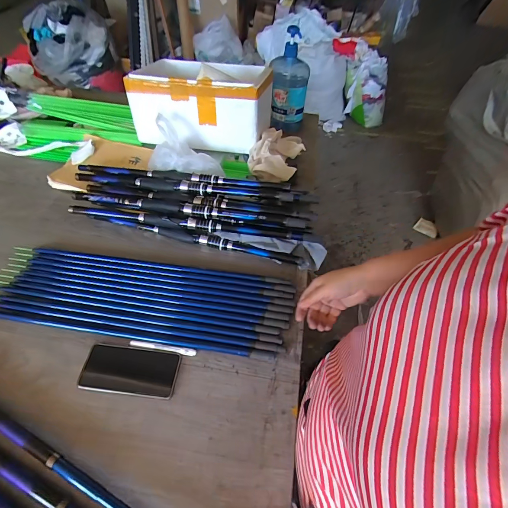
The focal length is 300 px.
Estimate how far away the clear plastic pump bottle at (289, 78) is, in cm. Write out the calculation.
Edges: (290, 25), (291, 132)
Real size across the view ≈ 31.8 cm
Size in the image = √((291 − 290)² + (132 − 25)²) = 107 px
Distance = focal length × real size / size in the image = 300 × 31.8 / 107 = 89.2 cm
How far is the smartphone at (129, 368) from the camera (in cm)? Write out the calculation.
Edges: (84, 364), (177, 377)
Real size across the view ≈ 16.3 cm
Size in the image = √((177 − 84)² + (377 − 364)²) = 94 px
Distance = focal length × real size / size in the image = 300 × 16.3 / 94 = 52.0 cm
